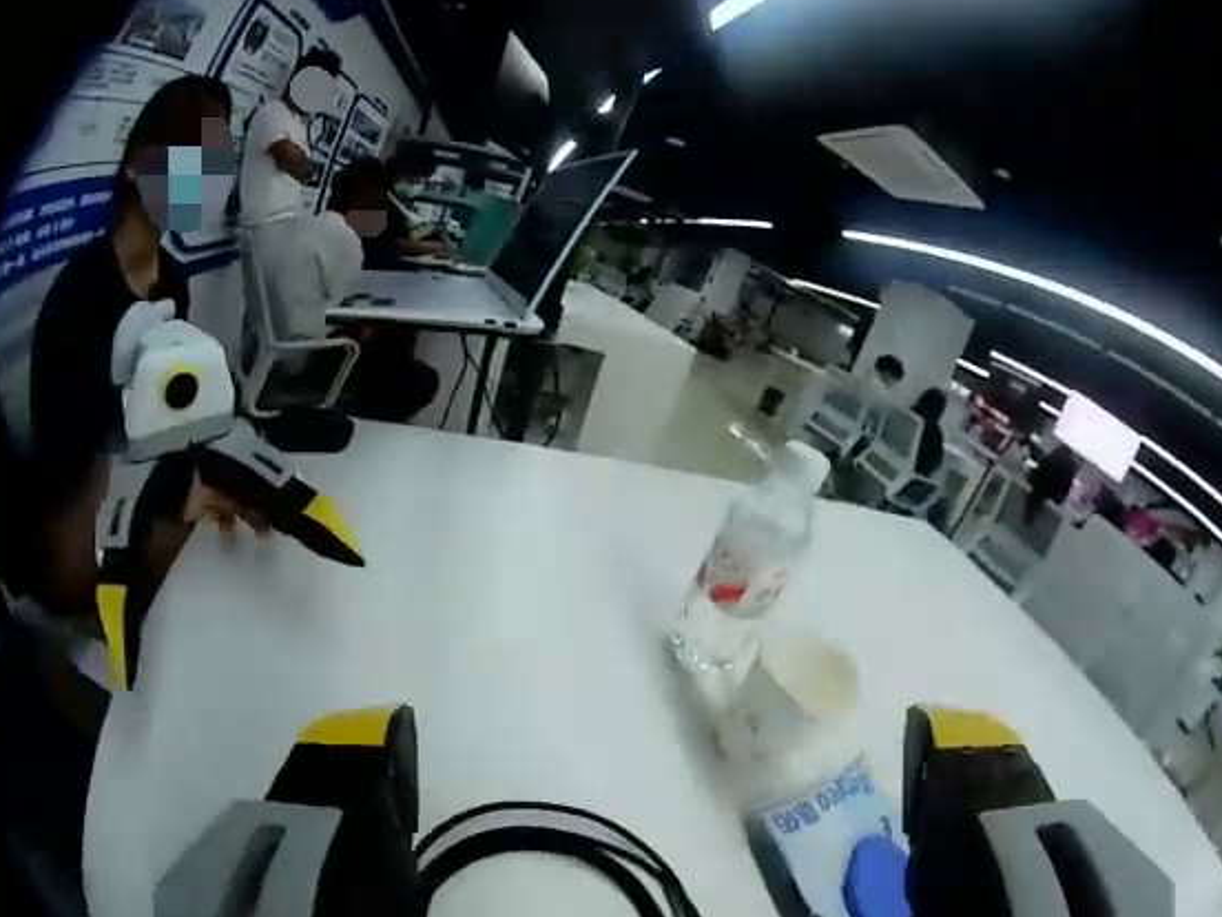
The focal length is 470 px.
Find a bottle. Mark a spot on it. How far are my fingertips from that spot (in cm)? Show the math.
Where the fingertips would meet: pixel (689, 697), depth ~ 12.8 cm
Bottle: pixel (764, 534), depth ~ 28.0 cm
Ahead = object depth - fingertip depth = 28.0 - 12.8 = 15.2 cm
Right of the fingertips ~ 5.8 cm
Down from the fingertips ~ -3.7 cm
Distance = sqrt(ahead**2 + right**2 + down**2) = sqrt(15.2**2 + 5.8**2 + (-3.7)**2) = 16.7 cm
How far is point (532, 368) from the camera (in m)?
0.72
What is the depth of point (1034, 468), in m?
1.79
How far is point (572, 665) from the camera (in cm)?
29.7
